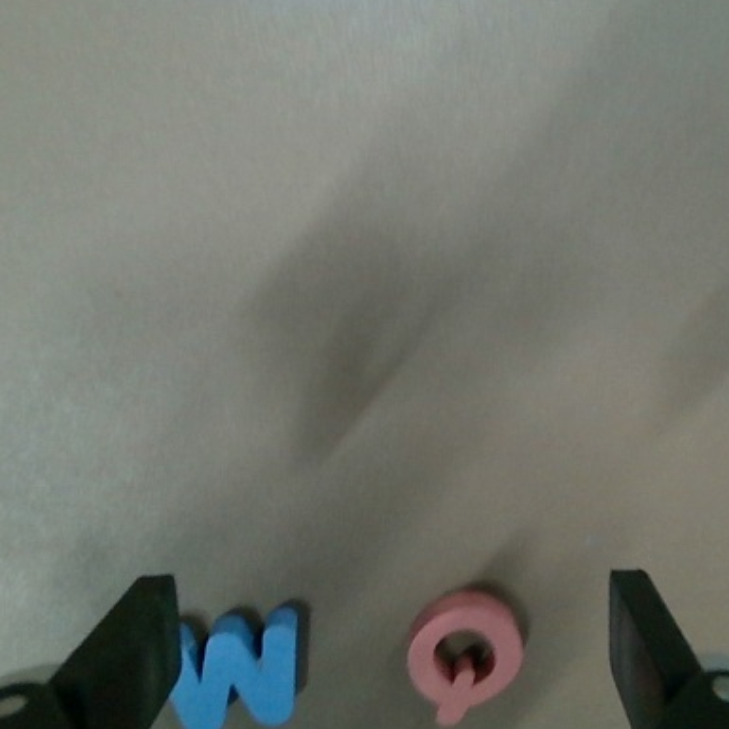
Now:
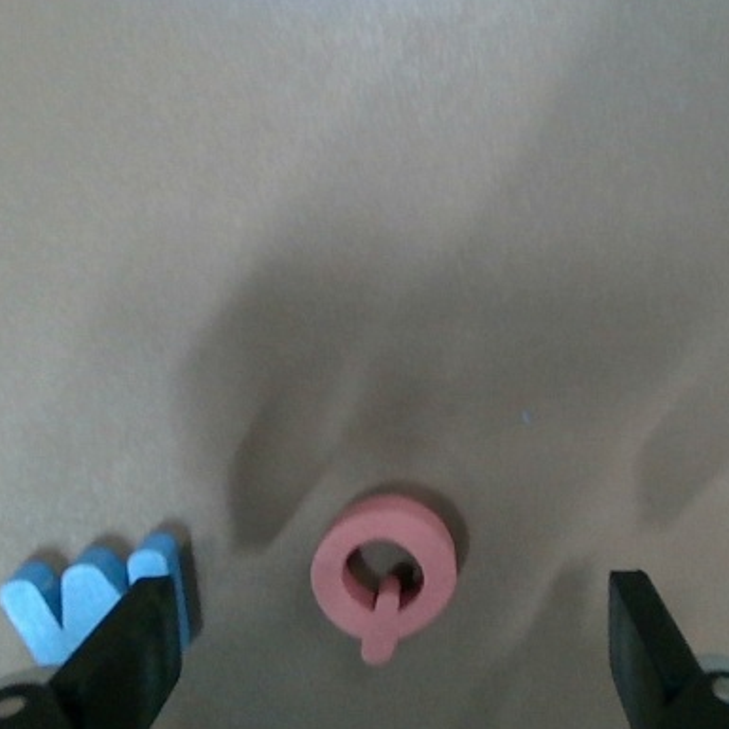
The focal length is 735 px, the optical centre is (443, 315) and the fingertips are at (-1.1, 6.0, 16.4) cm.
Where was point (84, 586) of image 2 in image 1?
[225, 651]
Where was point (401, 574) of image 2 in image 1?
[472, 653]
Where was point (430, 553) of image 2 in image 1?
[503, 642]
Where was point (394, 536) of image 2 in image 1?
[471, 626]
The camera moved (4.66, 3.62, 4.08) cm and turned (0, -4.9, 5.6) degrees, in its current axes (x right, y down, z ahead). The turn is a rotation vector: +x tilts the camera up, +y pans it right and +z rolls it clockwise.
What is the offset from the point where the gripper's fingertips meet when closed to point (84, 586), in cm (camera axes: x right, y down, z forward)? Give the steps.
Match in image 1: (225, 651)
Lens distortion: small
With the camera's turn undone = (225, 651) rotated by (0, 4.9, -5.6) degrees = (325, 661)
Parallax in x = 325 - 84 = 241 px
Pixels from centre = 325 - 443 = -118 px
Depth = (focal length · move right - pixels from centre · move ahead) / parallax = (735 · 4.66 - (-118) · 4.08) / 241 = (3425.1 - (-481.44)) / 241 = 3906.54 / 241 = 16.2 cm
Right of the camera = (x - centre x) · depth / focal length = (84 - 443) · 16.2 / 735 = -7.9 cm
Down from the camera = (y - centre y) · depth / focal length = (586 - 315) · 16.2 / 735 = 6.0 cm
From the fingertips = (right, down, depth) - fingertips = (-7.9, 6.0, 16.2) - (-1.1, 6.0, 16.4) = (-6.8, 0.0, -0.2) cm
Is that point where the fingertips would close? no
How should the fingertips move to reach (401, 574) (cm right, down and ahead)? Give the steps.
Match in image 1: (472, 653)
Lens distortion: small
With the camera's turn undone = (472, 653) rotated by (0, 4.9, -5.6) degrees = (569, 648)
Parallax in x = 569 - 401 = 168 px
Pixels from centre = 569 - 443 = 126 px
Depth = (focal length · move right - pixels from centre · move ahead) / parallax = (735 · 4.66 - 126 · 4.08) / 168 = (3425.1 - 514.08) / 168 = 2911.02 / 168 = 17.3 cm
Right of the camera = (x - centre x) · depth / focal length = (401 - 443) · 17.3 / 735 = -1.0 cm
Down from the camera = (y - centre y) · depth / focal length = (574 - 315) · 17.3 / 735 = 6.1 cm
From the fingertips = (right, down, depth) - fingertips = (-1.0, 6.1, 17.3) - (-1.1, 6.0, 16.4) = (0.1, 0.1, 0.9) cm
Is that point where the fingertips would close? maybe
